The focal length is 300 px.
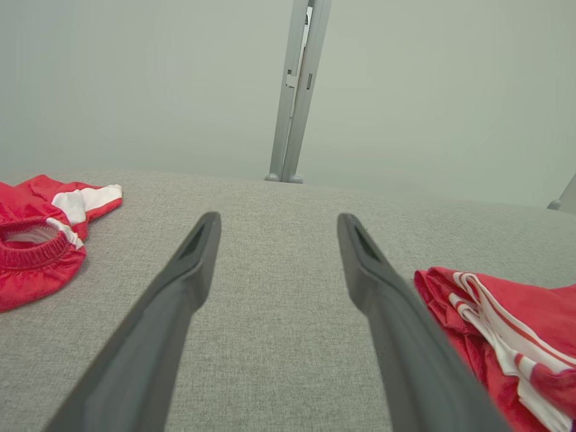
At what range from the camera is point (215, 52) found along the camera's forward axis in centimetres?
61.2

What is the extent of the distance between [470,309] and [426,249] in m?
0.12

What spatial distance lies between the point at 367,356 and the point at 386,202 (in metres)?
0.28

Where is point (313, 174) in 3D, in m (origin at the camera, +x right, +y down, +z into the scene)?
(0.070, -0.114, 0.813)

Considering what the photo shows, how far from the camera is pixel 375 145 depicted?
793mm

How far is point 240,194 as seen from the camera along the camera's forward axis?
393mm

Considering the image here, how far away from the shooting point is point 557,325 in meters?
0.23

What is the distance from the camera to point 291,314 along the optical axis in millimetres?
237

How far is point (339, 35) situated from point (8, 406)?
755 millimetres

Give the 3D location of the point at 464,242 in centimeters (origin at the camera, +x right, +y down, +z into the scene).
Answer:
(22.0, 3.3, 37.7)

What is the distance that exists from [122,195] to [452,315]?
1.169 feet

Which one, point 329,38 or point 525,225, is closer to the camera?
point 525,225

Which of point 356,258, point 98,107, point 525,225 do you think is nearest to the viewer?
point 356,258

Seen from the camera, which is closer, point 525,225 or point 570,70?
point 525,225

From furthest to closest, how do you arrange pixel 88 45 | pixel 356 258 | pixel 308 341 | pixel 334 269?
pixel 88 45 > pixel 334 269 > pixel 308 341 > pixel 356 258

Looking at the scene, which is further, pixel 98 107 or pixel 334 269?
pixel 98 107

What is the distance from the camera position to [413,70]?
70.6 centimetres

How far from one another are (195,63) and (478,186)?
88.5 cm

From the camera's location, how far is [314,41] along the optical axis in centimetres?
63.4

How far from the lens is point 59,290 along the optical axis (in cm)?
21.5

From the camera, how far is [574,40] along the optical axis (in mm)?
741

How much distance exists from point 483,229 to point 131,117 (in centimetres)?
72.1

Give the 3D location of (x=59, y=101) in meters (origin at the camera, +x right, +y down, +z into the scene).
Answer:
(-0.508, -0.255, 0.600)
